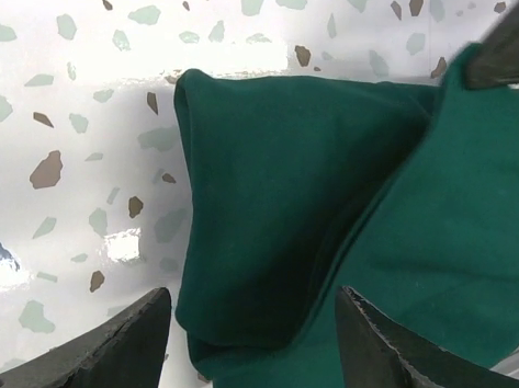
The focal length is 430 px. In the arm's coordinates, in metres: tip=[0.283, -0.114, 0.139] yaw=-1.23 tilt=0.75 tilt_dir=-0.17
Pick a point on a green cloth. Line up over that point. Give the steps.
Green cloth: pixel (429, 198)
Going straight down, the gripper lands at: (201, 247)
Offset right in the image ≈ 0.118 m
Offset up in the image ≈ 0.021 m
Image right, in the arm's axes = (cos(yaw), sin(yaw)) = (cos(-1.23), sin(-1.23)) = (0.334, -0.942)
Image up, in the arm's axes = (-sin(yaw), cos(yaw)) = (0.942, 0.334)
Move = offset right × image right + offset up × image up = 0.118 × (0.334, -0.942) + 0.021 × (0.942, 0.334) = (0.059, -0.104) m
New position = tip + move = (0.283, -0.114) + (0.059, -0.104) = (0.342, -0.218) m
Length of the move = √(0.059² + (-0.104)²) = 0.120 m
Lined up before moving (within 0.02 m)? 0.120 ≥ 0.02, so no
